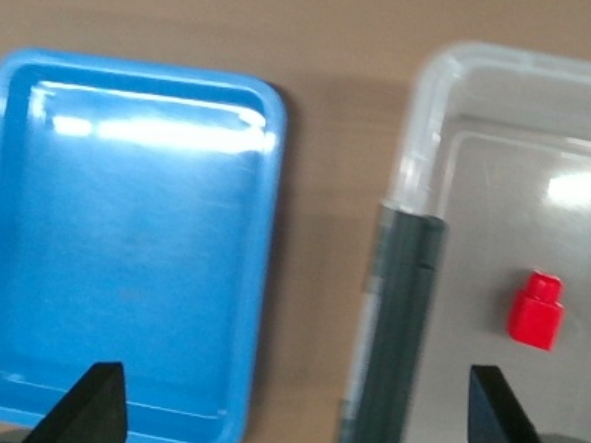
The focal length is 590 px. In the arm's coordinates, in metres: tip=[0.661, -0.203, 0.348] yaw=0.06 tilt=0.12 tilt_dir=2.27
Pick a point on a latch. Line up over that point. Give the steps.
Latch: at (397, 353)
Where the gripper would land: (353, 253)
Gap right in the image ≈ 0.033 m
Gap up in the image ≈ -0.038 m
Image right, in the arm's axes = (cos(yaw), sin(yaw)) = (cos(0.06), sin(0.06)) = (0.998, 0.060)
Image up, in the arm's axes = (-sin(yaw), cos(yaw)) = (-0.060, 0.998)
Move = gap right · image right + gap up · image up = 0.033 · (0.998, 0.060) + (-0.038) · (-0.060, 0.998) = (0.035, -0.036) m
New position = tip + move = (0.661, -0.203) + (0.035, -0.036) = (0.696, -0.239) m
Length of the move = √(0.035² + (-0.036)²) = 0.050 m
Lined up before moving (within 0.02 m)? 0.050 ≥ 0.02, so no
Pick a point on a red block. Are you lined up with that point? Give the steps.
Red block: at (535, 309)
Where the gripper would land: (353, 253)
Gap right in the image ≈ 0.146 m
Gap up in the image ≈ -0.042 m
Image right, in the arm's axes = (cos(yaw), sin(yaw)) = (cos(0.06), sin(0.06)) = (0.998, 0.060)
Image up, in the arm's axes = (-sin(yaw), cos(yaw)) = (-0.060, 0.998)
Move = gap right · image right + gap up · image up = 0.146 · (0.998, 0.060) + (-0.042) · (-0.060, 0.998) = (0.148, -0.033) m
New position = tip + move = (0.661, -0.203) + (0.148, -0.033) = (0.809, -0.236) m
Length of the move = √(0.148² + (-0.033)²) = 0.152 m
Lined up (within 0.02 m)? 0.152 ≥ 0.02, so no
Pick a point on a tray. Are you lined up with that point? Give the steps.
Tray: at (118, 247)
Where the gripper would land: (353, 253)
Gap right in the image ≈ -0.214 m
Gap up in the image ≈ 0.008 m
Image right, in the arm's axes = (cos(yaw), sin(yaw)) = (cos(0.06), sin(0.06)) = (0.998, 0.060)
Image up, in the arm's axes = (-sin(yaw), cos(yaw)) = (-0.060, 0.998)
Move = gap right · image right + gap up · image up = -0.214 · (0.998, 0.060) + 0.008 · (-0.060, 0.998) = (-0.214, -0.005) m
New position = tip + move = (0.661, -0.203) + (-0.214, -0.005) = (0.447, -0.208) m
Length of the move = √((-0.214)² + (-0.005)²) = 0.214 m
Lined up (within 0.02 m)? 0.214 ≥ 0.02, so no
